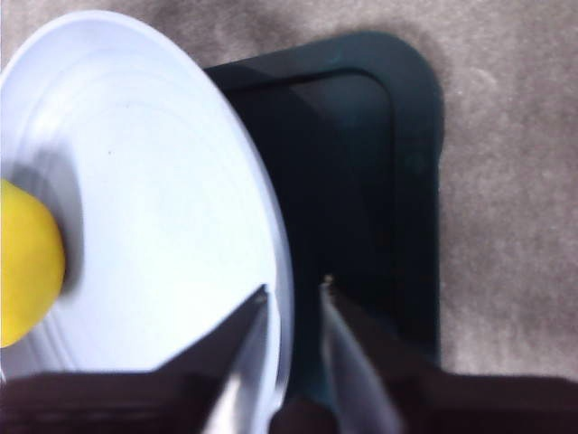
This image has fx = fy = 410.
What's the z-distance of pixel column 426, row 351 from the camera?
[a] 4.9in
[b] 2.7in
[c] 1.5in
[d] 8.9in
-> [a]
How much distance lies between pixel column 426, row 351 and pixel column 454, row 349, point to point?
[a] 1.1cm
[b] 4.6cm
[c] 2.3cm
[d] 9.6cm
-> [a]
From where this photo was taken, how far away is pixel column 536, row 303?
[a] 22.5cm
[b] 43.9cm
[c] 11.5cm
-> [c]
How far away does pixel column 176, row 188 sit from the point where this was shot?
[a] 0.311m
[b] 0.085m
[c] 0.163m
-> [c]
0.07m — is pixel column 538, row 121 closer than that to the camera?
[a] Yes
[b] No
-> [b]
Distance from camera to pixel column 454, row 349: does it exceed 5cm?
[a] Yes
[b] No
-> [a]
